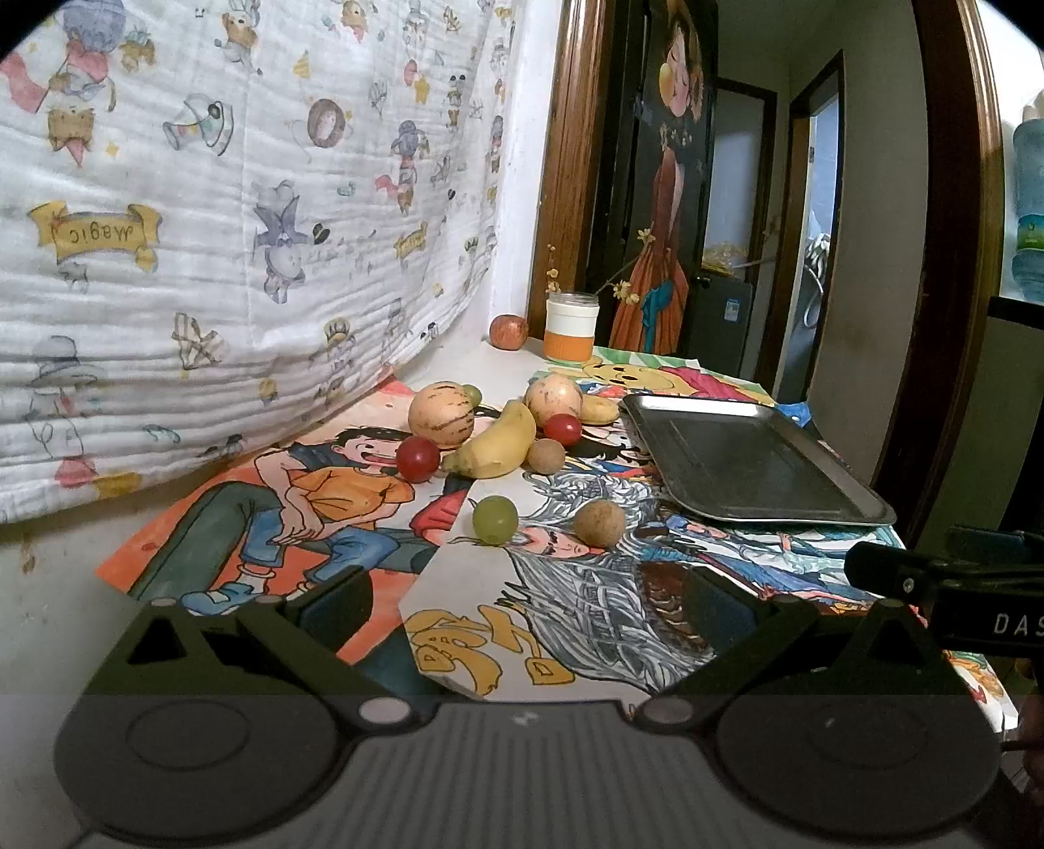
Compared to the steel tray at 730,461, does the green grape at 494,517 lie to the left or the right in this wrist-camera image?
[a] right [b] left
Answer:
[b]
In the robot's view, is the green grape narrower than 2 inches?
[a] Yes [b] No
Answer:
[a]
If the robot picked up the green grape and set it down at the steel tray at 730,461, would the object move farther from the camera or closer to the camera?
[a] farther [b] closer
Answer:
[a]
